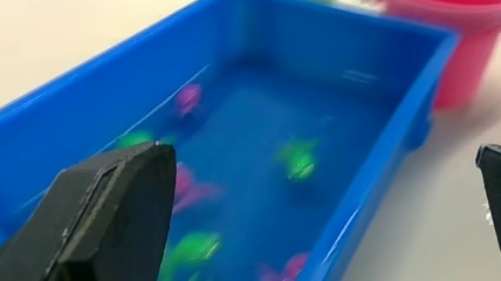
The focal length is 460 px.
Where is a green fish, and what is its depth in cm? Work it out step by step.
Position in the image: (299, 158)
Edges: (279, 160), (316, 160)
Size in the image = 316 − 279 = 37 px
Actual size ≈ 2.5 cm
Distance from the camera = focal length × actual size ÷ size in the image = 460 × 2.5 ÷ 37 = 31.1 cm
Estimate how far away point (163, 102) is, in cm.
32.8
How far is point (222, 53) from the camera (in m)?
0.38
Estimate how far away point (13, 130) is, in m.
0.23
